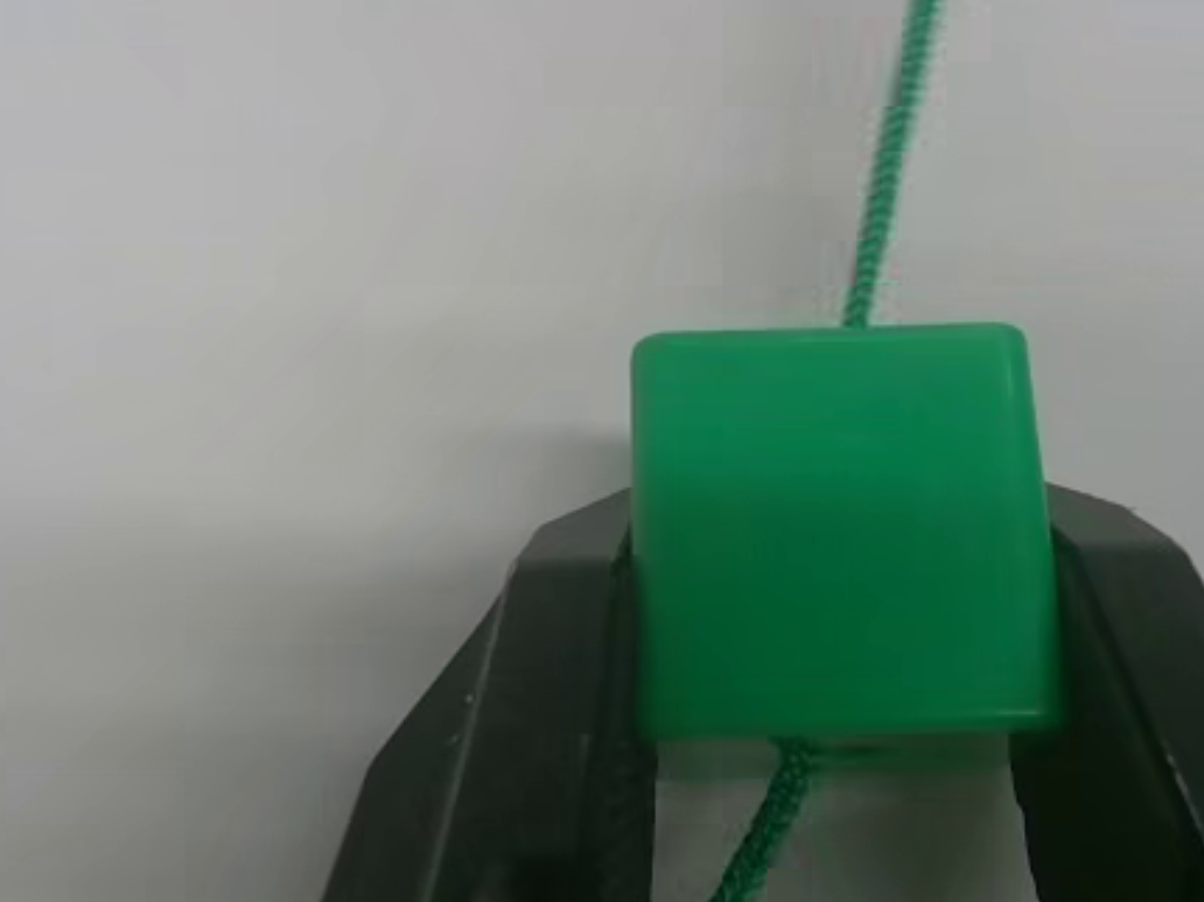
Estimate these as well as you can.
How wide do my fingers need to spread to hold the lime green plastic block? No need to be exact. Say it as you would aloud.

three centimetres

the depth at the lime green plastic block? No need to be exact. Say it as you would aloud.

seven centimetres

